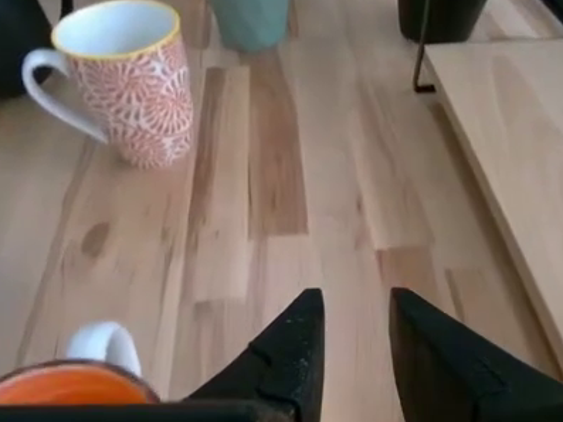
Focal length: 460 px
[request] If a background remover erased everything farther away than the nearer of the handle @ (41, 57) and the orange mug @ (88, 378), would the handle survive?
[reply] no
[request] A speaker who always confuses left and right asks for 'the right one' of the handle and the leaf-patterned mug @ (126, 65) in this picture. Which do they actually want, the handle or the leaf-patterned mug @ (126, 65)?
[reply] the handle
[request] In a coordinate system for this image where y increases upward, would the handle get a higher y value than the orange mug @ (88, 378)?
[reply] yes
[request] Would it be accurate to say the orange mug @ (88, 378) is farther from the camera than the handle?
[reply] no
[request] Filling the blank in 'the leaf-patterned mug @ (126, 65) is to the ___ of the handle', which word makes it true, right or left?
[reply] right
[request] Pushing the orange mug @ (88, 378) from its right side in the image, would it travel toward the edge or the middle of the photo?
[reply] the edge
